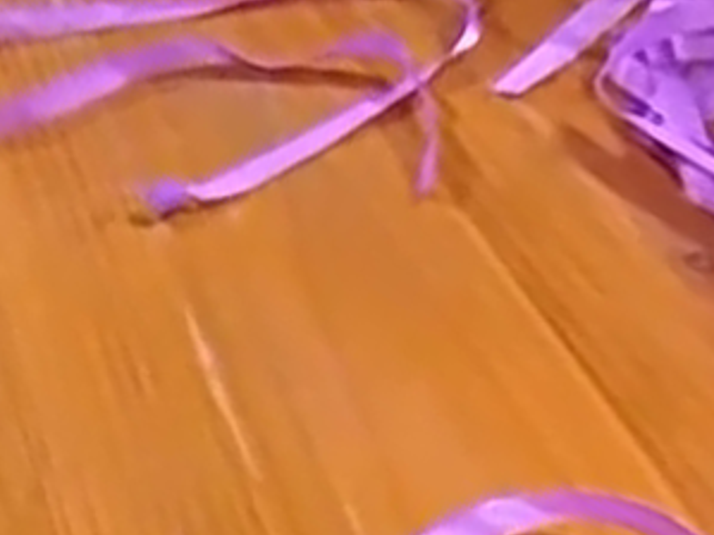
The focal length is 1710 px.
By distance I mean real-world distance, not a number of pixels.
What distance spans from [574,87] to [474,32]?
0.044 meters

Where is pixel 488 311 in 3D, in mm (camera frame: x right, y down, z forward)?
(32, 11, 429)

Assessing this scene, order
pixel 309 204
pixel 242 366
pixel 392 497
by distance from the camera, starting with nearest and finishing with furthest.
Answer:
pixel 392 497
pixel 242 366
pixel 309 204

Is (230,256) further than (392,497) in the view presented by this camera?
Yes

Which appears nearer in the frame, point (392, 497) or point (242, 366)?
point (392, 497)

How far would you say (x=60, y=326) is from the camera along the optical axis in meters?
0.421

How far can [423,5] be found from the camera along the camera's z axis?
1.795ft

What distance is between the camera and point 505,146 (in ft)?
1.621

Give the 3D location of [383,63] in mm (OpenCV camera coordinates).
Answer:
(8, -62, 523)

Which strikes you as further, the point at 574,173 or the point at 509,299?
the point at 574,173

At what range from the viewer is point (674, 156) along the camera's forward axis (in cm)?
47.1

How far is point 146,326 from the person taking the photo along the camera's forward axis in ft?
1.387

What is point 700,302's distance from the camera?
1.414 feet

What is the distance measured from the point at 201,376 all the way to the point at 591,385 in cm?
9.2

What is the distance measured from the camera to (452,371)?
407mm

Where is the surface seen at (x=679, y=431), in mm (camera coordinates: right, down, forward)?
(72, 37, 392)

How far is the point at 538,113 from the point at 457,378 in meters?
0.125

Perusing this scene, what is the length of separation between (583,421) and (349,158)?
0.124m

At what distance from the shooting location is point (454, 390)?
1.317 ft

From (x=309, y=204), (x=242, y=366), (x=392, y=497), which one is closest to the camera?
(x=392, y=497)

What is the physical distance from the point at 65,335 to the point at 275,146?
9.7 cm

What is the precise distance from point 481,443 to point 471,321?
4.6 cm

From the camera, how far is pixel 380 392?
40.1 cm
